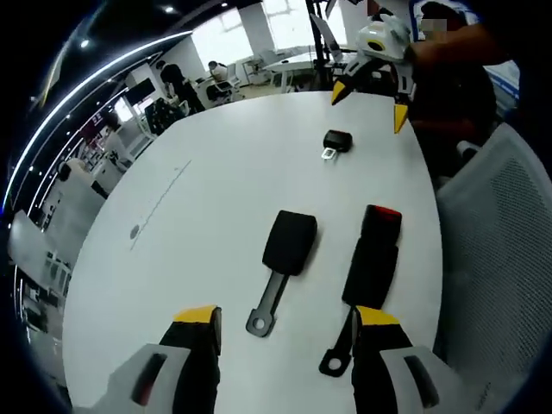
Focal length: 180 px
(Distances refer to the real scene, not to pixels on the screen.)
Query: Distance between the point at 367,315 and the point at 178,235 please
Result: Somewhere around 0.33 m.
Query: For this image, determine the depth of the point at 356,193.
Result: I'd estimate 0.27 m.
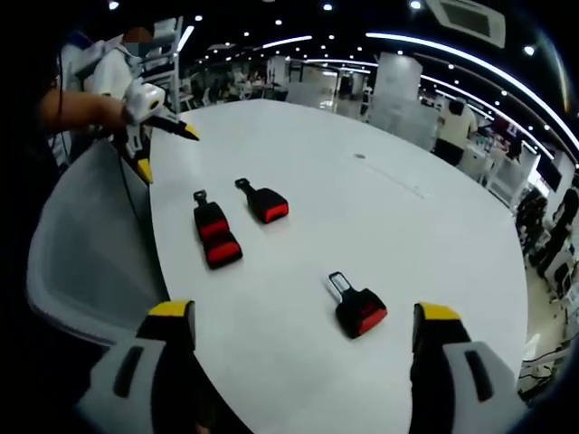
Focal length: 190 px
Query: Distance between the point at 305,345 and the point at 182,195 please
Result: Somewhere around 0.37 m.
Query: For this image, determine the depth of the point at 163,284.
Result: I'd estimate 0.23 m.
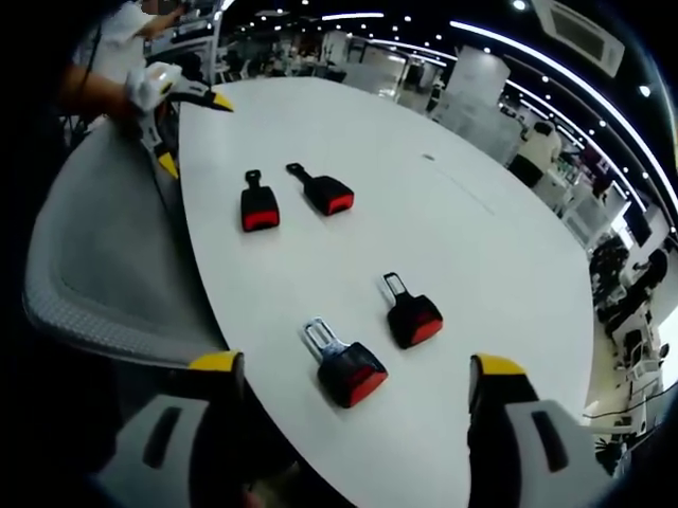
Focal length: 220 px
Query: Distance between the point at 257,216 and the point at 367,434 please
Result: Somewhere around 0.27 m.
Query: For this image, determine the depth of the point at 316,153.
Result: I'd estimate 0.44 m.
